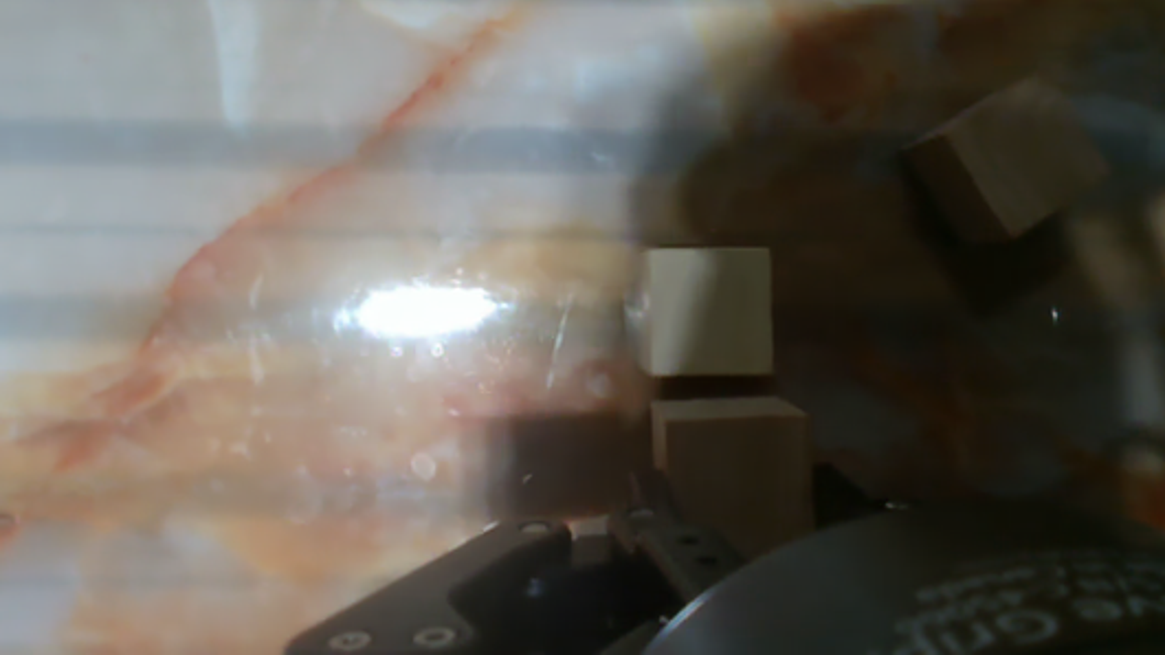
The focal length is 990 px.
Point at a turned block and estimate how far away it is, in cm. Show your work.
Position in the image: (702, 326)
Edges: (703, 249), (703, 374)
Span in the image = 374 - 249 = 125 px
Actual span ≈ 2.9 cm
Depth = focal length · actual span / span in the image = 990 · 2.9 / 125 = 23.0 cm
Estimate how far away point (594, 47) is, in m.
0.264
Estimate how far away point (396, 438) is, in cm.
26.0
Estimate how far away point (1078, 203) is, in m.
0.267
